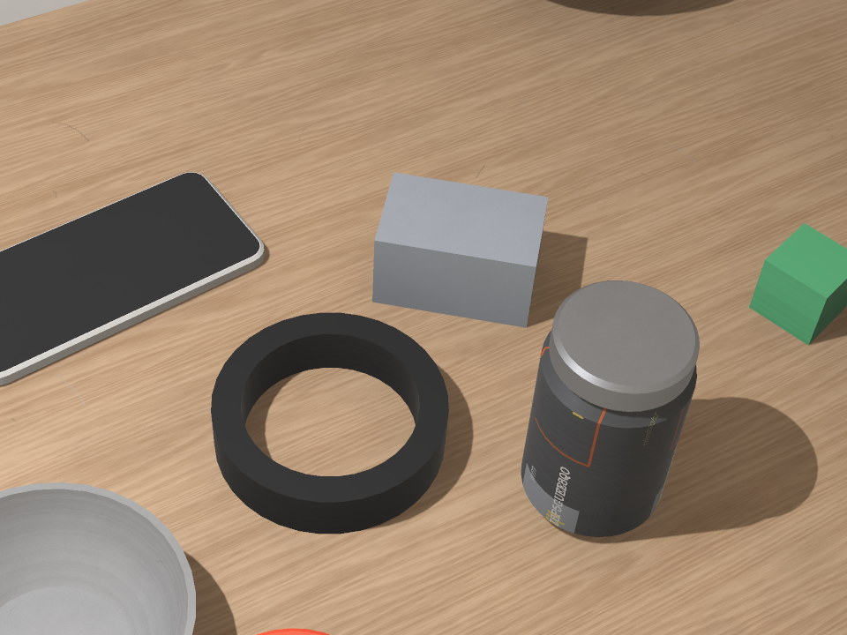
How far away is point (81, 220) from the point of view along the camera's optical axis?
0.70 metres

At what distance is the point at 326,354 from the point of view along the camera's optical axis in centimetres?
65.4

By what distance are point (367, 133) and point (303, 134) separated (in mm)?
34

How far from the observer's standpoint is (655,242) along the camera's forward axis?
723 mm

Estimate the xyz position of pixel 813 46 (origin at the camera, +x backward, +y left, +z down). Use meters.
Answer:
(-0.831, -0.223, -0.155)

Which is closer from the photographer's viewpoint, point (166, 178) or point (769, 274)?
point (769, 274)

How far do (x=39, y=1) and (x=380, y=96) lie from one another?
361 millimetres

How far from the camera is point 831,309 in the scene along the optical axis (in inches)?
26.72

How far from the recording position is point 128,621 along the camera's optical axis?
568 millimetres

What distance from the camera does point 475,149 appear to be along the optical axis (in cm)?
76.1

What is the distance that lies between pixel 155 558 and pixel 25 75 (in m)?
0.33

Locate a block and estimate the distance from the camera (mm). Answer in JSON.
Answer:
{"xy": [803, 284], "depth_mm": 664}

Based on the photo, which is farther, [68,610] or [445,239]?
[445,239]

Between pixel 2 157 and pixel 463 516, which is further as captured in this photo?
pixel 2 157

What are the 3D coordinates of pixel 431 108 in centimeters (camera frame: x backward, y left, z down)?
(-78.0, -0.4, -11.3)

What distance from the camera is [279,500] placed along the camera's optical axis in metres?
0.59

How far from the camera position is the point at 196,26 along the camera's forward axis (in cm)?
81.5

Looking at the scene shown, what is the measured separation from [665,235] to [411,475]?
0.691 feet
